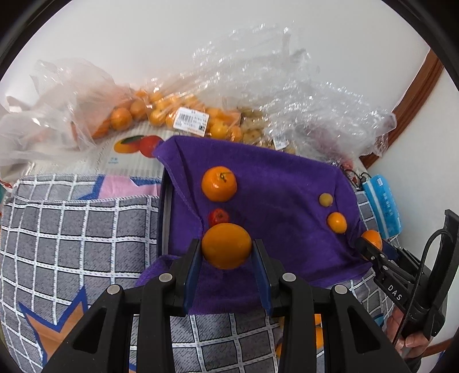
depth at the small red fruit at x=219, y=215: 19.4 centimetres.
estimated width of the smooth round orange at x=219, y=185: 4.1 centimetres.
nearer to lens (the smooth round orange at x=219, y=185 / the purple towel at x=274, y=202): The smooth round orange.
